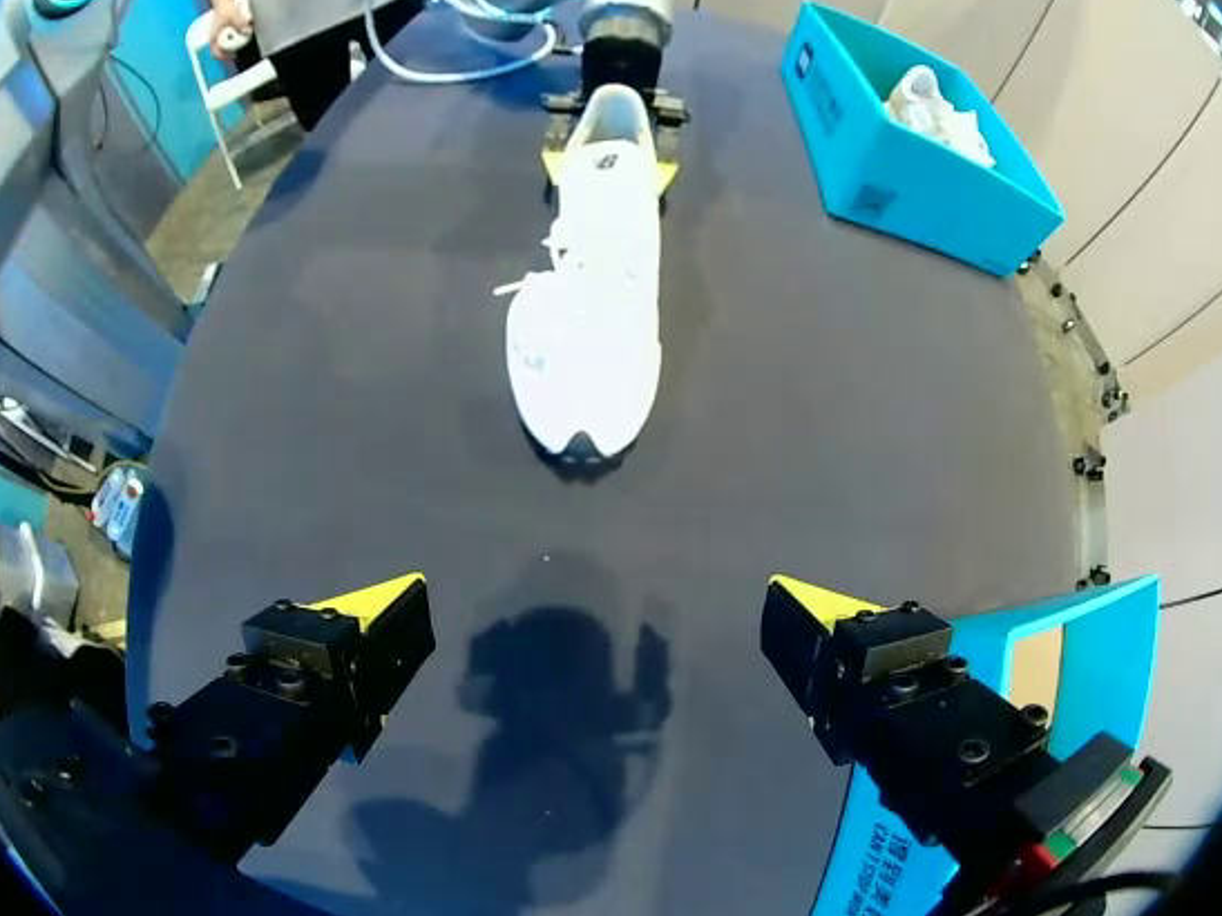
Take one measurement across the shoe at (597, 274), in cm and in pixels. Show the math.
Physical span: about 8.4 cm
Edges: (526, 274), (657, 274)
Span in pixels = 657 - 526 = 131 px
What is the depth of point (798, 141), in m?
0.481
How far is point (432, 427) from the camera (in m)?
0.326
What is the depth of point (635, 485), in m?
0.320
